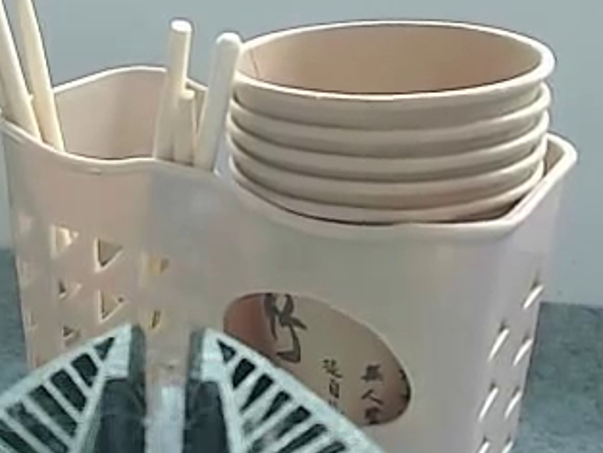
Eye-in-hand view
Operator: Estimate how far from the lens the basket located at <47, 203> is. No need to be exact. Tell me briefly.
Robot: The range from the camera to the basket located at <47, 203> is 23 centimeters.
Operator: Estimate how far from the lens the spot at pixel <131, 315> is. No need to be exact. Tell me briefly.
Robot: The range from the camera to the spot at pixel <131, 315> is 23 centimeters.
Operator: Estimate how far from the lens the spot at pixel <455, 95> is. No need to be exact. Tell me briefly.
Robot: The range from the camera to the spot at pixel <455, 95> is 17 centimeters.
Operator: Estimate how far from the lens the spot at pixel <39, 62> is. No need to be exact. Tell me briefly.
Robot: The range from the camera to the spot at pixel <39, 62> is 24 centimeters.
